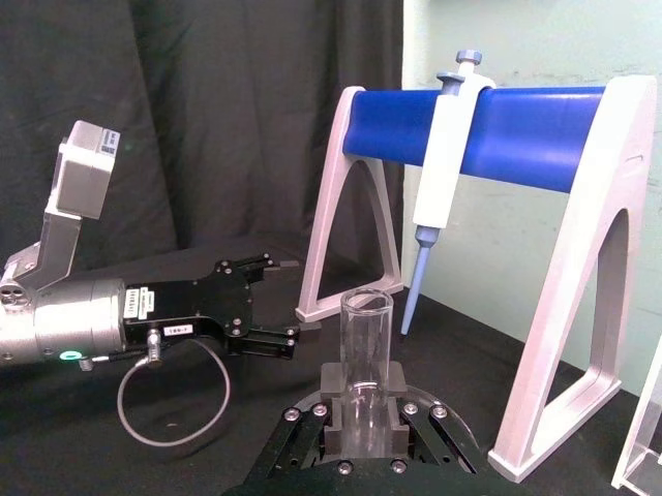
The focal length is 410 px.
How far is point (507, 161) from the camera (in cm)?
30.2
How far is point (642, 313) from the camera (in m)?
0.625
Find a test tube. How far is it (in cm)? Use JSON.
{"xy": [359, 424], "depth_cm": 13.8}
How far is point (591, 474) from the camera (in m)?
0.306
